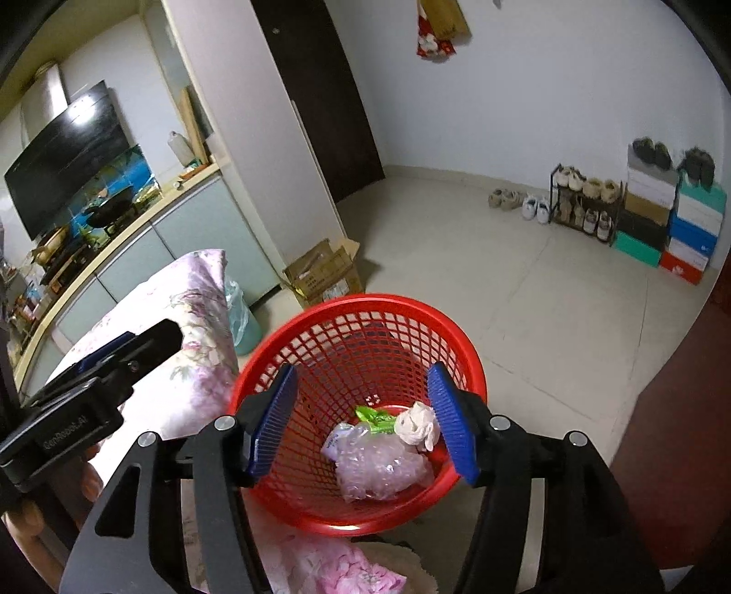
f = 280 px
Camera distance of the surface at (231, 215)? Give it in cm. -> 116.2 cm
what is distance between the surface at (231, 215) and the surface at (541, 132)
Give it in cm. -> 170.2 cm
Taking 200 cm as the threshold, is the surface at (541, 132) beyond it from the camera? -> nope
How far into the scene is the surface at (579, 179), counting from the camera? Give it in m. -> 0.999 m
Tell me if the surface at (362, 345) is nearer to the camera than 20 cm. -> nope
